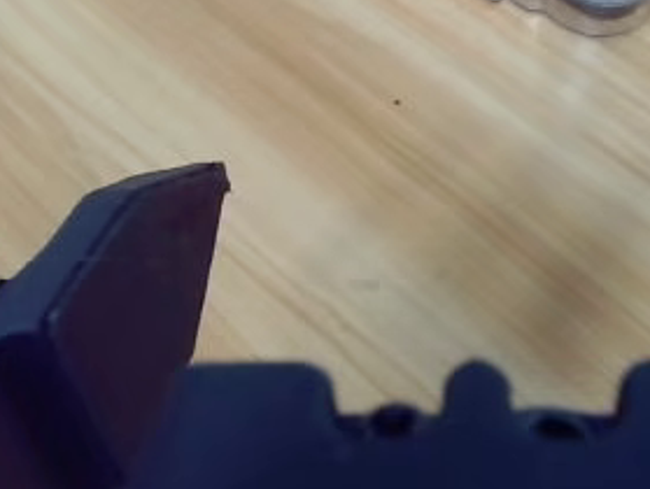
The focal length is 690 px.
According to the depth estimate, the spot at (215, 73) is 36.2 cm from the camera.
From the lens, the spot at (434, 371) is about 29.6 cm away.
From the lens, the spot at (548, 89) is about 32.0 cm away.
